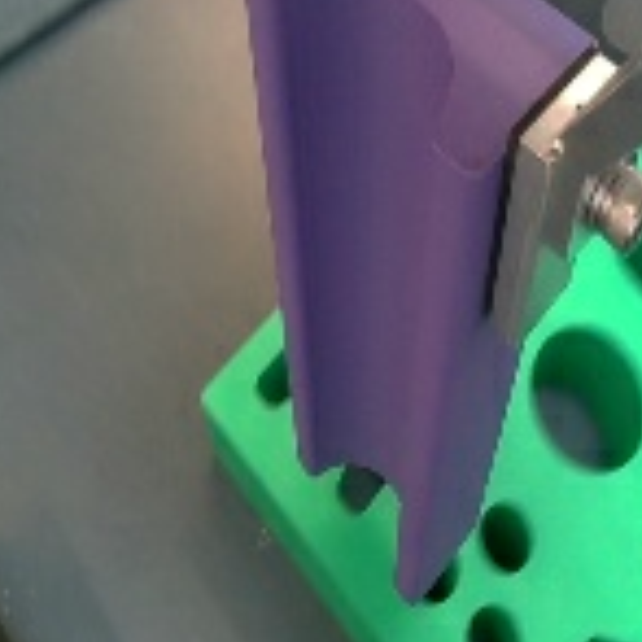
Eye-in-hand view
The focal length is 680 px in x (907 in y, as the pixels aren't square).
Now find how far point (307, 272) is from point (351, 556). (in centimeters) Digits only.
12
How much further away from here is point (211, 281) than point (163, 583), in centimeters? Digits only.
6
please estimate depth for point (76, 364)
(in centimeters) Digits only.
35
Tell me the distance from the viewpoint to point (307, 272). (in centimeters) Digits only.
17
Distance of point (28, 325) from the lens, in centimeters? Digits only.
35
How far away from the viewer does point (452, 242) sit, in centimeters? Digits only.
11
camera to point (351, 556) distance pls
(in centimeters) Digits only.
26
